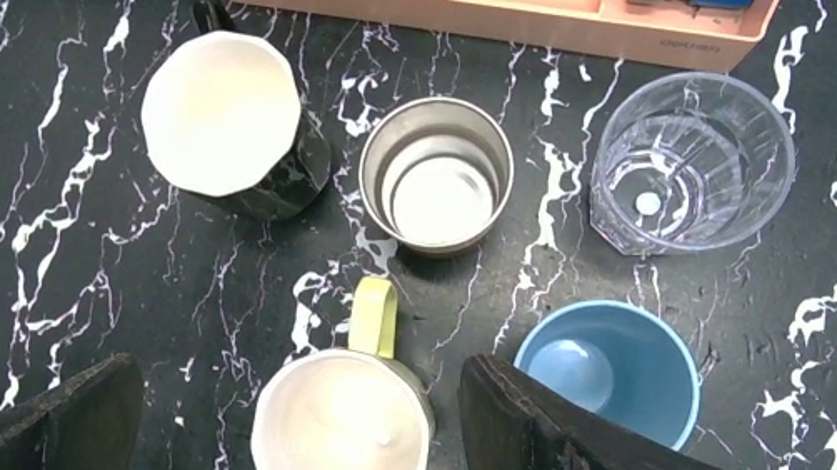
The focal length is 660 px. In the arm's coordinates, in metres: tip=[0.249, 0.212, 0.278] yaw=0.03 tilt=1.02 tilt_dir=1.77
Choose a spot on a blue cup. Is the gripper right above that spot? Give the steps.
Blue cup: at (604, 354)
Where the gripper would land: (396, 367)
Offset right in the image ≈ 0.104 m
Offset up in the image ≈ 0.007 m
Image right, in the arm's axes = (cos(yaw), sin(yaw)) = (cos(0.03), sin(0.03)) = (1.000, 0.030)
Image up, in the arm's axes = (-sin(yaw), cos(yaw)) = (-0.030, 1.000)
Move = offset right × image right + offset up × image up = 0.104 × (1.000, 0.030) + 0.007 × (-0.030, 1.000) = (0.104, 0.010) m
Target = tip + move = (0.249, 0.212) + (0.104, 0.010) = (0.353, 0.222) m
Distance to move = √(0.104² + 0.010²) = 0.104 m
Lined up (within 0.02 m)? 0.104 ≥ 0.02, so no
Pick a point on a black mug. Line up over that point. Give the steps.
Black mug: at (229, 132)
Where the gripper would land: (396, 367)
Offset right in the image ≈ -0.084 m
Offset up in the image ≈ 0.116 m
Image right, in the arm's axes = (cos(yaw), sin(yaw)) = (cos(0.03), sin(0.03)) = (1.000, 0.030)
Image up, in the arm's axes = (-sin(yaw), cos(yaw)) = (-0.030, 1.000)
Move = offset right × image right + offset up × image up = -0.084 × (1.000, 0.030) + 0.116 × (-0.030, 1.000) = (-0.087, 0.113) m
Target = tip + move = (0.249, 0.212) + (-0.087, 0.113) = (0.162, 0.325) m
Distance to move = √((-0.087)² + 0.113²) = 0.143 m
Lined up before moving (within 0.02 m)? 0.143 ≥ 0.02, so no
